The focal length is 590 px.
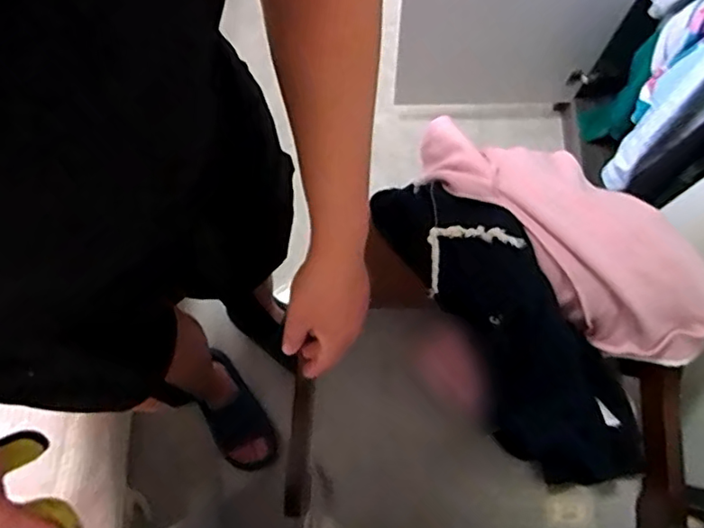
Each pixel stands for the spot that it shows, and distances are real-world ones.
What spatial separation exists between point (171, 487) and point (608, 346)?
971 mm

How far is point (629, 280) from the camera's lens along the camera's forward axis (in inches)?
23.76

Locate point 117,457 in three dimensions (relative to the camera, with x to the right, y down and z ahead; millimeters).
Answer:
(-386, 318, 970)

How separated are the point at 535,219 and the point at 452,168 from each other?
103mm

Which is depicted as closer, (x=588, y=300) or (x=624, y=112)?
(x=588, y=300)

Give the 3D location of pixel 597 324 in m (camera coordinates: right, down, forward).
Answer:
(0.269, 0.067, 0.648)

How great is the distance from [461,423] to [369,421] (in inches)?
4.82

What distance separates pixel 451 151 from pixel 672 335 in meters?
0.319

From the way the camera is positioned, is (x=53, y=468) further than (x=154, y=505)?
No

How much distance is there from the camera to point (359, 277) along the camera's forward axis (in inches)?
21.10

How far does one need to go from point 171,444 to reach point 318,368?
86.5 cm

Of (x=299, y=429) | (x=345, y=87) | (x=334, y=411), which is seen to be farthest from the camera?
(x=334, y=411)

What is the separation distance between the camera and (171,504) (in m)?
1.241

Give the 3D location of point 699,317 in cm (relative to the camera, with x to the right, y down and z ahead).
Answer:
(37.7, 5.8, 64.2)

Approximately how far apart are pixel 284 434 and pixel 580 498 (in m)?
0.630

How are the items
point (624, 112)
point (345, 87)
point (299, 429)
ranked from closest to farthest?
point (345, 87), point (299, 429), point (624, 112)

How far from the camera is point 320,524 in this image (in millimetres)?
761

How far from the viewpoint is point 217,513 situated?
124.4 centimetres

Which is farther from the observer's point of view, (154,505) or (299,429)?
(154,505)

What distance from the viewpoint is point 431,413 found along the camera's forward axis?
30.76 inches

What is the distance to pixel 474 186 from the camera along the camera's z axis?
60.4 cm

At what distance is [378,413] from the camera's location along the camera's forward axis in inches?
31.17

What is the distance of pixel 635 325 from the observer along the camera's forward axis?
63.8 centimetres
